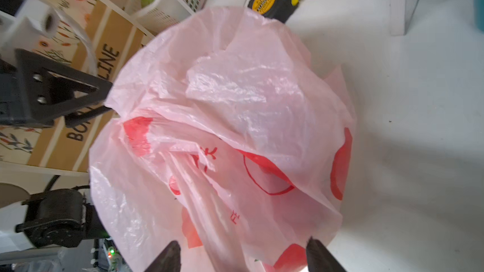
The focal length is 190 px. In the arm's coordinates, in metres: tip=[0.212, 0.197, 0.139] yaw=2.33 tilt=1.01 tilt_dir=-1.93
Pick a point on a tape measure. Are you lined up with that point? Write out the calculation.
Tape measure: at (275, 0)
Where the gripper would land if lowered straight down: (315, 239)
Error right in the picture ≈ -0.002 m
Error up in the picture ≈ 0.301 m
Picture right, in the arm's axes = (cos(yaw), sin(yaw)) = (cos(2.33), sin(2.33)) = (-0.688, 0.725)
Picture up, in the arm's axes = (-sin(yaw), cos(yaw)) = (-0.725, -0.688)
Move = error right * picture right + error up * picture up = -0.002 * (-0.688, 0.725) + 0.301 * (-0.725, -0.688) = (-0.217, -0.209) m
Target = tip + move = (0.212, 0.197) + (-0.217, -0.209) = (-0.005, -0.012) m
Length of the move = sqrt((-0.217)^2 + (-0.209)^2) = 0.301 m
Lined up (within 0.02 m)? 0.301 >= 0.02, so no
